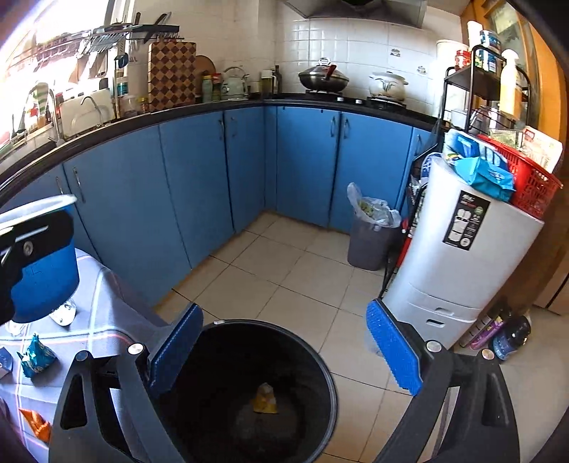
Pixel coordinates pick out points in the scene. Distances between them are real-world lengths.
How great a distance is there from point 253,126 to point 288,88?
2.347ft

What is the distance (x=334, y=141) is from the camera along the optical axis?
41.25 inches

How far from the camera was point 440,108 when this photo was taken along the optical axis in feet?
2.145

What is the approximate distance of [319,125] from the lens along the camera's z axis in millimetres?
1032

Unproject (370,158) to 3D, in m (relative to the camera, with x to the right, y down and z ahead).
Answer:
(0.451, -0.438, 1.020)

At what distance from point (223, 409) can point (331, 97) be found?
1536mm

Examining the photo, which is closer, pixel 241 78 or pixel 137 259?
pixel 137 259

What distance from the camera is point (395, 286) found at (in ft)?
2.092

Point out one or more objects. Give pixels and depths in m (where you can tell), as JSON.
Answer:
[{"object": "tiled floor", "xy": [285, 271], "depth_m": 1.107}, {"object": "teal wrapper", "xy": [36, 356]}, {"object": "orange wrapper", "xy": [36, 426]}, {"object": "grey lined bin", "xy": [370, 239], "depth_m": 1.001}, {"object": "yellow wrapper", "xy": [265, 399], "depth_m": 0.350}, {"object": "blue cabinets", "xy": [199, 185], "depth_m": 0.906}]

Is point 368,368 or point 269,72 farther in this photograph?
point 269,72

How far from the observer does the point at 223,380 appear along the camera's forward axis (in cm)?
35.3

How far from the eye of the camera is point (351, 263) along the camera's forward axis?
3.810 feet

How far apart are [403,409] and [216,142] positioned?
53.12 inches

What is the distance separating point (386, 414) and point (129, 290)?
0.852 m

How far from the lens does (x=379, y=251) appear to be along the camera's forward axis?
102.9 cm

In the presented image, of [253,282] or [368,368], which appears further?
[253,282]

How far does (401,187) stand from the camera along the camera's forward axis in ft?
3.342

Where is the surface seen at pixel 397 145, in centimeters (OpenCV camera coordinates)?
(56.6, -48.3, 91.6)
